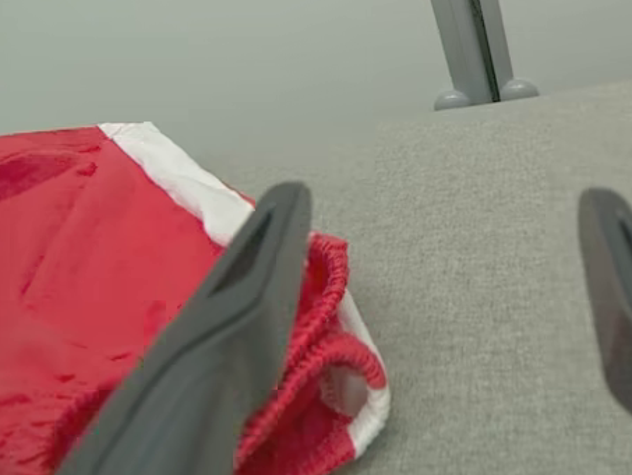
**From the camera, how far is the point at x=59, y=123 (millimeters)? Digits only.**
861

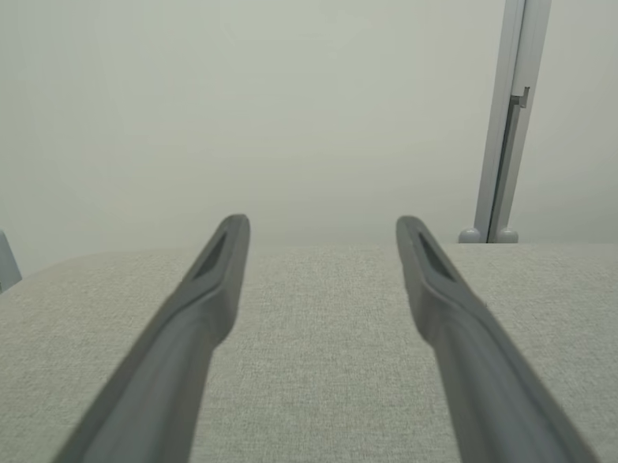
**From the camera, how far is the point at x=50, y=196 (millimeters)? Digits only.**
780

